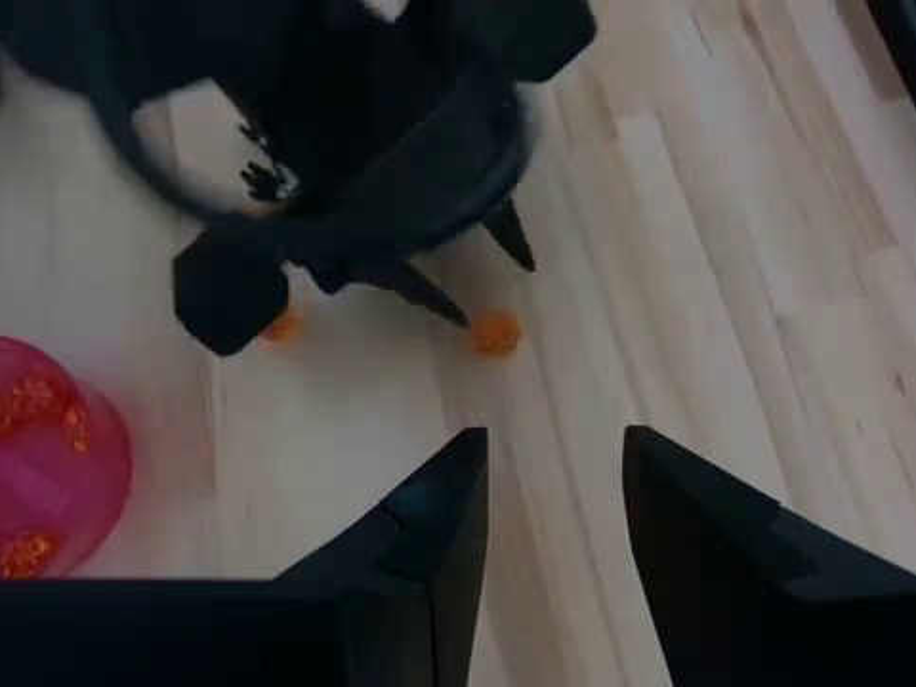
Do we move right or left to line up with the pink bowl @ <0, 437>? Left.
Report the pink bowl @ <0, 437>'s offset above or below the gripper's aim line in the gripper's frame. 90 millimetres down.
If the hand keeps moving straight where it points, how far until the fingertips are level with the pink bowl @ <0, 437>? 168 millimetres.
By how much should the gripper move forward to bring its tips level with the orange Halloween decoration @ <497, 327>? 194 millimetres.
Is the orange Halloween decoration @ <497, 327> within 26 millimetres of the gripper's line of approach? No.
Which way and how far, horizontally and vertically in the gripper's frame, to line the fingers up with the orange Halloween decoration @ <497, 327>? 9 millimetres to the left, 43 millimetres down.
